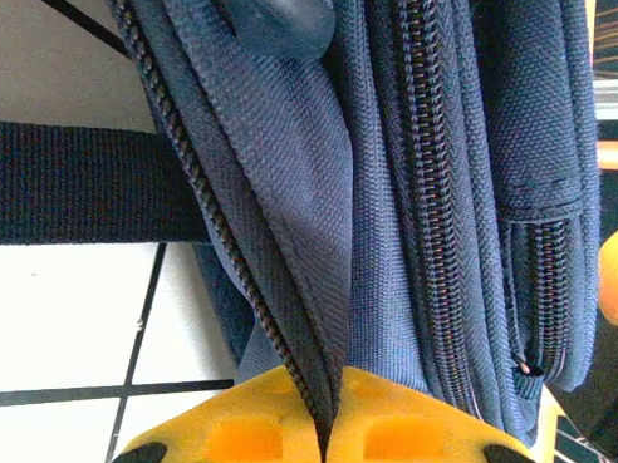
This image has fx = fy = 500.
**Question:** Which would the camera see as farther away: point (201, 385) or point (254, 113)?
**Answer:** point (201, 385)

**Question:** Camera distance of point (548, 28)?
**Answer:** 93 millimeters

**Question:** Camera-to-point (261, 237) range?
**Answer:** 73 millimeters

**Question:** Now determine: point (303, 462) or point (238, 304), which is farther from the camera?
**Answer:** point (238, 304)

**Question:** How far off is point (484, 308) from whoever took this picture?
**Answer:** 112 millimeters

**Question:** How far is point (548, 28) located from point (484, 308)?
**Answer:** 60 millimeters

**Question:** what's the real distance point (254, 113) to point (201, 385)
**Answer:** 145 millimeters

